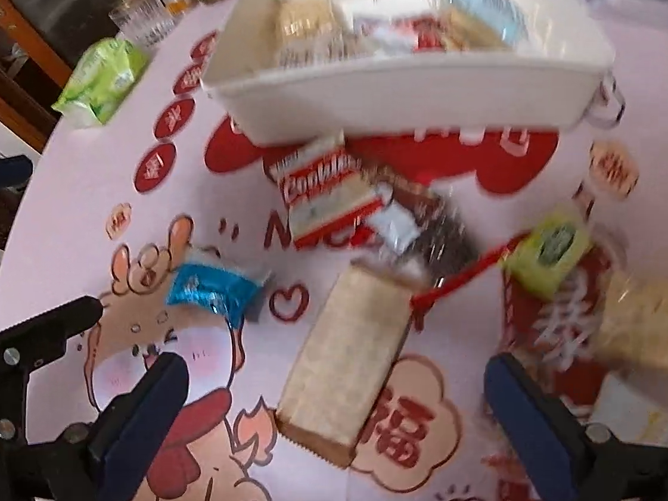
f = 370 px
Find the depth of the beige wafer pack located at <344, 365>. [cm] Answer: 22.0 cm.
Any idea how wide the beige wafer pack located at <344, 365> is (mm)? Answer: 57 mm.
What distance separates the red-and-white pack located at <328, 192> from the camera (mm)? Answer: 261 mm.
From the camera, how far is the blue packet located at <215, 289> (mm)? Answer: 251 mm.
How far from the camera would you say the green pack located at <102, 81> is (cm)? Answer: 40.0 cm.
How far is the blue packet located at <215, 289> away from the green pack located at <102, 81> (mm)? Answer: 394 mm.
